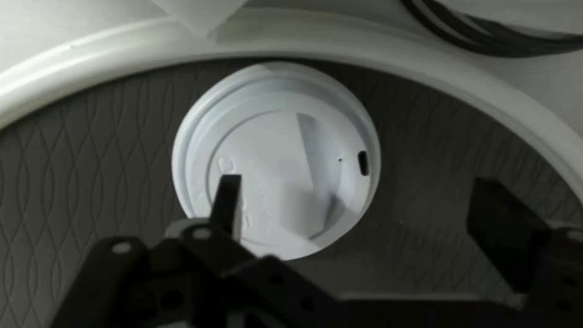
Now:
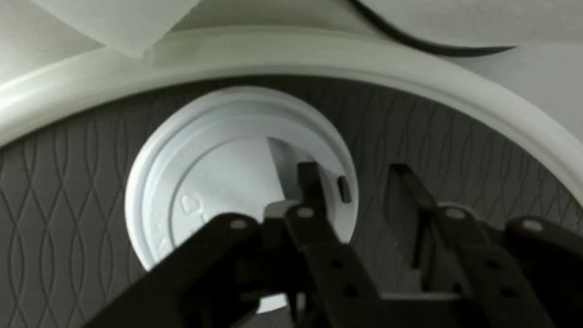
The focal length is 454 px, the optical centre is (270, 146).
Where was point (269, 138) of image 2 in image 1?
[299, 114]
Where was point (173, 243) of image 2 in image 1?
[209, 198]
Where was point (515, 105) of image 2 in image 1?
[537, 112]
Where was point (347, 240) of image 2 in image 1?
[355, 214]
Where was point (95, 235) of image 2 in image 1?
[140, 179]
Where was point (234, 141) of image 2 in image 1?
[266, 116]
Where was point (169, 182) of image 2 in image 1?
[209, 143]
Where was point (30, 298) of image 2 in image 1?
[82, 222]
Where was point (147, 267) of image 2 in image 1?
[180, 211]
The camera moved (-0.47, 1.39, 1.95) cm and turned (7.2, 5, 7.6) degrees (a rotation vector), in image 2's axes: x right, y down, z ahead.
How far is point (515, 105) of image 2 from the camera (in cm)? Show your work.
In image 1: (537, 112)
Lens distortion: small
With the camera's turn undone = (537, 112) rotated by (-7.2, -5, -7.6) degrees = (482, 139)
Shift in y = 139 − 105 = 34 px
Pixels from centre = 139 − 146 = -7 px
Depth = (focal length × move down − pixels from centre × move ahead) ÷ shift = (454 × 1.39 − (-7) × 1.95) ÷ 34 = (631.06 − (-13.65)) ÷ 34 = 644.71 ÷ 34 = 19.0 cm
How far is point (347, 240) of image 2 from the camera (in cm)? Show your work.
In image 1: (355, 214)
Lens distortion: small
With the camera's turn undone = (355, 214) rotated by (-7.2, -5, -7.6) degrees = (328, 263)
Shift in y = 263 − 240 = 23 px
Pixels from centre = 263 − 146 = 117 px
Depth = (focal length × move down − pixels from centre × move ahead) ÷ shift = (454 × 1.39 − 117 × 1.95) ÷ 23 = (631.06 − 228.15) ÷ 23 = 402.91 ÷ 23 = 17.5 cm
